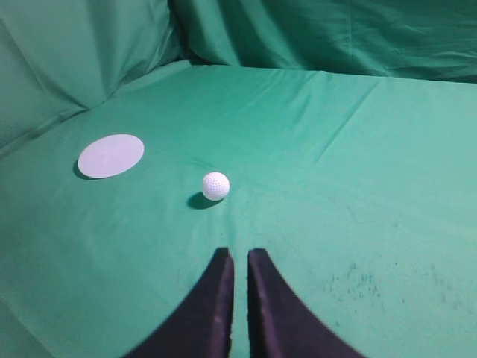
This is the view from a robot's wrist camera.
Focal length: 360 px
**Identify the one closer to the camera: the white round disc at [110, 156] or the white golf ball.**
white golf ball

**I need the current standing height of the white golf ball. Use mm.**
38

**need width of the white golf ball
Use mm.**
37

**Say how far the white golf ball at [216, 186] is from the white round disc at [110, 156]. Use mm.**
280

